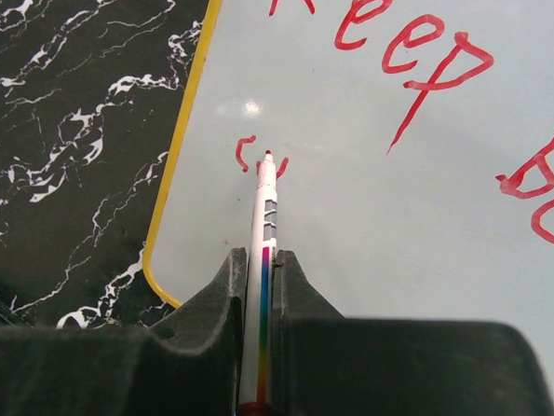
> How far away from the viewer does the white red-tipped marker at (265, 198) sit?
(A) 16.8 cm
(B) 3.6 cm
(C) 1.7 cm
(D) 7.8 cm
(A)
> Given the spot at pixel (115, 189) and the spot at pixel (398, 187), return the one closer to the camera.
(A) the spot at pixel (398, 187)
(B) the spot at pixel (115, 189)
(A)
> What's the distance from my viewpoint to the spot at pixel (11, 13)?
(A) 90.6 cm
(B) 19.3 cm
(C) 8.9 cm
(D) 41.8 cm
(D)
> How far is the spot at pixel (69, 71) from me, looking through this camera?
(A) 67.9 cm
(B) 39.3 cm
(B)
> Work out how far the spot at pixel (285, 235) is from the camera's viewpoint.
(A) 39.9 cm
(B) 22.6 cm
(B)
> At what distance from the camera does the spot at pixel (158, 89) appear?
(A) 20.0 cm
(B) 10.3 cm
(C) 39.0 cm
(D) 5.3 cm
(C)
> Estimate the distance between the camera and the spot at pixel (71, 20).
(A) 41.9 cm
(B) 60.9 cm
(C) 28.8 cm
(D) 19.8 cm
(A)
